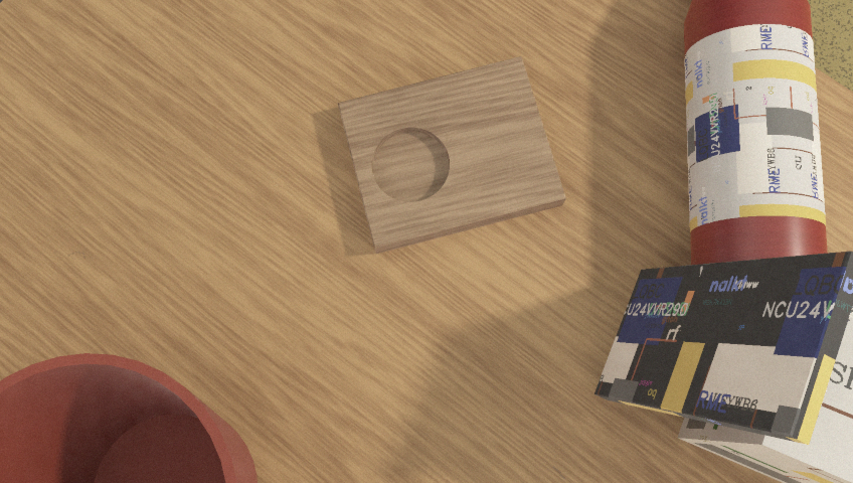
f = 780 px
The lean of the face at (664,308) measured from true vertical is 19 deg.
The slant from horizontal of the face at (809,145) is 33 deg.
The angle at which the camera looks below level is 77 deg.
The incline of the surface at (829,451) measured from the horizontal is 0 deg.
